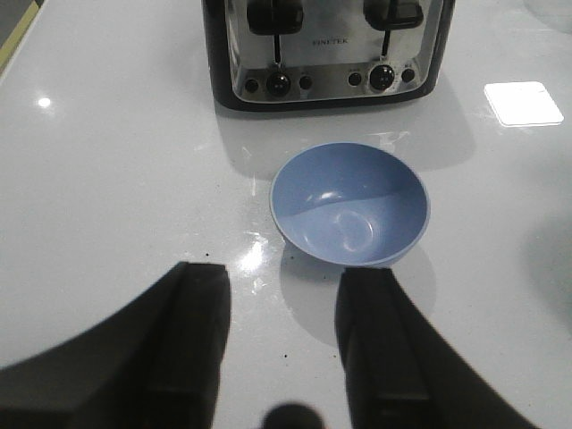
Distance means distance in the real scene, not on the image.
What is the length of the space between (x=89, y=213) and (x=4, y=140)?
0.16 metres

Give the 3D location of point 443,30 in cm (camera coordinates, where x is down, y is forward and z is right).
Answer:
(-17.0, 45.9, 16.3)

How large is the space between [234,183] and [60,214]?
173 mm

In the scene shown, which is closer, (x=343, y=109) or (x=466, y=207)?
(x=466, y=207)

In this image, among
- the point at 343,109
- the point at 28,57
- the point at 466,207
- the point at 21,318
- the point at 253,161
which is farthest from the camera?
the point at 28,57

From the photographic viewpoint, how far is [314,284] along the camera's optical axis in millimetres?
384

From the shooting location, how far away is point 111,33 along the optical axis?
64.3cm

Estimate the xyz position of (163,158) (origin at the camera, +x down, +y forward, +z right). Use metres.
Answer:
(-0.039, 0.482, -0.136)

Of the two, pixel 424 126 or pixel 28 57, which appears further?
pixel 28 57

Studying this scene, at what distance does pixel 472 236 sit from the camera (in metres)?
0.41

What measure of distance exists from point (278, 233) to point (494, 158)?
0.820 ft

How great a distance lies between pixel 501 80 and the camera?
0.56m

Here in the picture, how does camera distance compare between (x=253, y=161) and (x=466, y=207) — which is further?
(x=253, y=161)

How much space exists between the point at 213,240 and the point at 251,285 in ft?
0.20

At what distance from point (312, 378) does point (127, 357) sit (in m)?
0.29

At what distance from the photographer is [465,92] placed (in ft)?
1.79

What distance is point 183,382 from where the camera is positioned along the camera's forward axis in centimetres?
7.6

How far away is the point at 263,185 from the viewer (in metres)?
0.46

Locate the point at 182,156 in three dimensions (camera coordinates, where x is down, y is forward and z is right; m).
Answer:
(-0.042, 0.483, -0.115)

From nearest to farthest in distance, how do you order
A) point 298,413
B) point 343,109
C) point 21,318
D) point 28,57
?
point 298,413, point 21,318, point 343,109, point 28,57

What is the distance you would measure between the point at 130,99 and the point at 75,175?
130mm

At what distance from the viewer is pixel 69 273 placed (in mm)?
394

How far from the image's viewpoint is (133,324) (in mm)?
84
